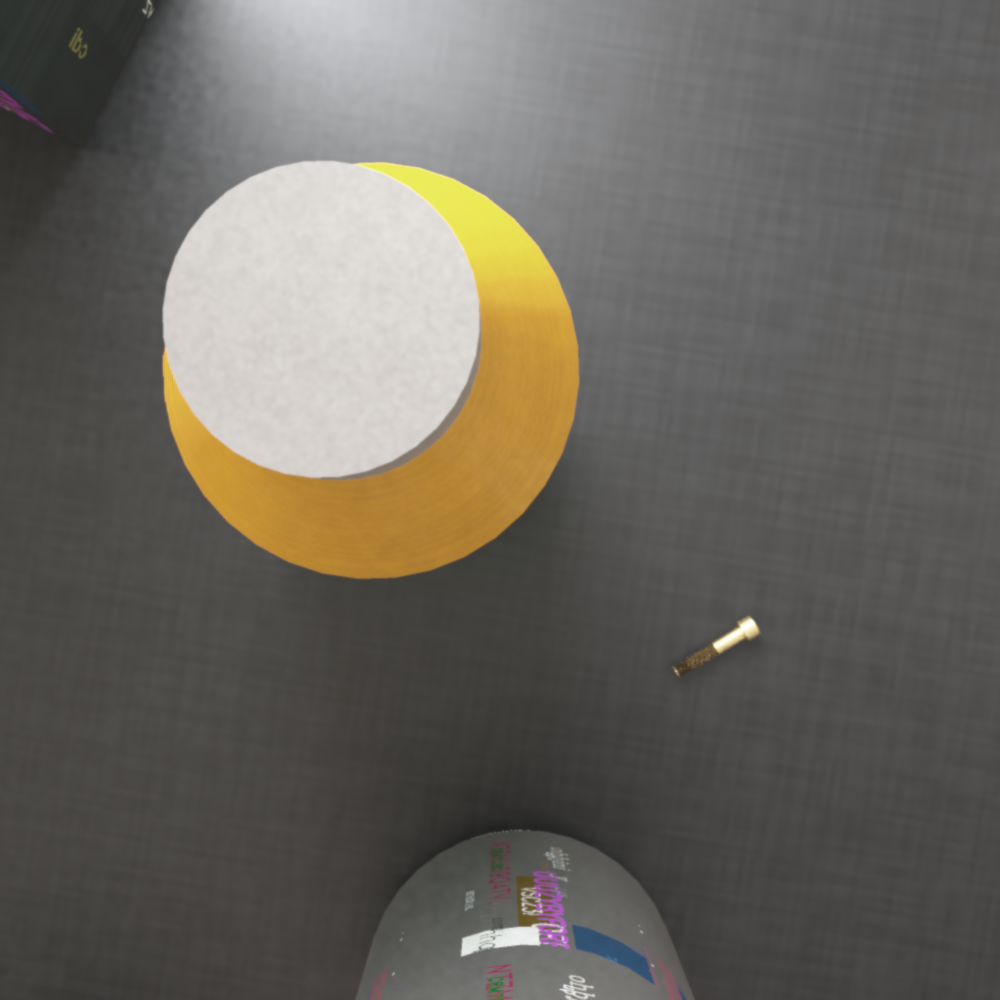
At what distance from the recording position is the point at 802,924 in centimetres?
26.9

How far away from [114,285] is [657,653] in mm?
140

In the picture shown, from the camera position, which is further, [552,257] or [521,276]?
[552,257]

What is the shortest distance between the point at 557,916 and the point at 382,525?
0.300 ft

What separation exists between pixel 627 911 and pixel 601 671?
0.06 m

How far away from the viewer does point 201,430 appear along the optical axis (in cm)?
15.2

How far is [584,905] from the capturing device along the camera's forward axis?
0.22 meters

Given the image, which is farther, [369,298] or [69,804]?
[69,804]

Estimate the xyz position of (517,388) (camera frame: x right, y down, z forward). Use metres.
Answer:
(0.002, -0.013, 0.149)

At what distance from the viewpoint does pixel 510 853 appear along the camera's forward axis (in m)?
0.25

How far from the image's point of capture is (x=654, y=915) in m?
0.25

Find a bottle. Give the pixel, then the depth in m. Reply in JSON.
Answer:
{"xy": [366, 366], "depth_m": 0.119}

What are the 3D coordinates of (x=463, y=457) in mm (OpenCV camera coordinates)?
(-4, -5, 145)

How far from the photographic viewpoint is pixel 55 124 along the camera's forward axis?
253 millimetres

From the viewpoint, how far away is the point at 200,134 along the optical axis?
27.0 centimetres

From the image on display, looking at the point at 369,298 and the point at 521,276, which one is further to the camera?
the point at 521,276

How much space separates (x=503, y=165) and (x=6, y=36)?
0.330 feet

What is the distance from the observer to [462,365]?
0.12 meters
